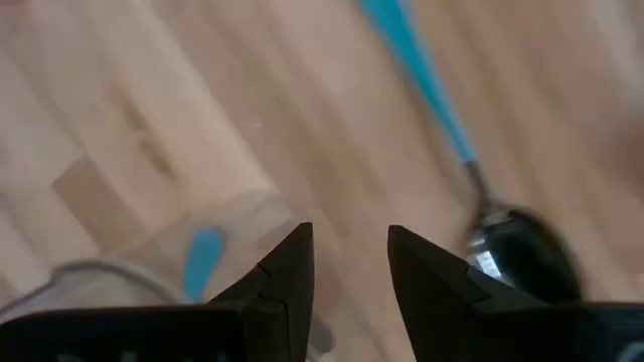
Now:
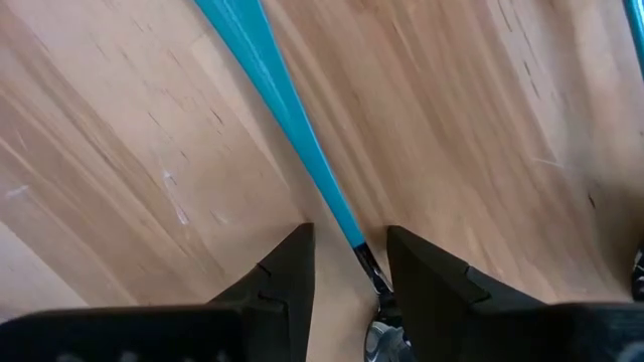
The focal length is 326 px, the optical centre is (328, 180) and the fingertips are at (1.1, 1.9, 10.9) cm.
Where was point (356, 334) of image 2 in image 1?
[461, 238]
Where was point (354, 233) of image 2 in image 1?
[466, 150]
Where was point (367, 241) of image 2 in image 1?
[474, 158]
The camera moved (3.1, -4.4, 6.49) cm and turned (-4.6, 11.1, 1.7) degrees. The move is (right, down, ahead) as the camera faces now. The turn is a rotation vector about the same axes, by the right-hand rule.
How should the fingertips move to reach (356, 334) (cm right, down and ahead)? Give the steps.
In image 1: (461, 238)
Lens distortion: small
With the camera's turn undone = (461, 238) rotated by (4.6, -11.1, -1.7) degrees = (392, 206)
Parallax in y = 206 - 334 = -128 px
Pixels from centre = 206 - 180 = 26 px
Depth = (focal length * move down - pixels from centre * move ahead) / parallax = (326 * (-4.4) - 26 * 6.49) / (-128) = (-1434.4 - 168.74) / (-128) = -1603.14 / (-128) = 12.5 cm
Right of the camera = (x - centre x) * depth / focal length = (356 - 328) * 12.5 / 326 = 1.1 cm
Down from the camera = (y - centre y) * depth / focal length = (334 - 180) * 12.5 / 326 = 5.9 cm
Offset = (right, down, depth) - fingertips = (1.1, 5.9, 12.5) - (1.1, 1.9, 10.9) = (0.0, 4.0, 1.6) cm
Would the fingertips close on that exact spot? no
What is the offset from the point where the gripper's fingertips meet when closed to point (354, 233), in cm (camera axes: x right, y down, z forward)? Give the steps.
In image 1: (466, 150)
Lens distortion: small
With the camera's turn undone = (466, 150) rotated by (4.6, -11.1, -1.7) degrees = (396, 123)
Parallax in y = 123 - 233 = -110 px
Pixels from centre = 123 - 180 = -57 px
Depth = (focal length * move down - pixels from centre * move ahead) / parallax = (326 * (-4.4) - (-57) * 6.49) / (-110) = (-1434.4 - (-369.93)) / (-110) = -1064.47 / (-110) = 9.7 cm
Right of the camera = (x - centre x) * depth / focal length = (354 - 328) * 9.7 / 326 = 0.8 cm
Down from the camera = (y - centre y) * depth / focal length = (233 - 180) * 9.7 / 326 = 1.6 cm
Offset = (right, down, depth) - fingertips = (0.8, 1.6, 9.7) - (1.1, 1.9, 10.9) = (-0.3, -0.3, -1.2) cm
Would the fingertips close on that exact spot? yes
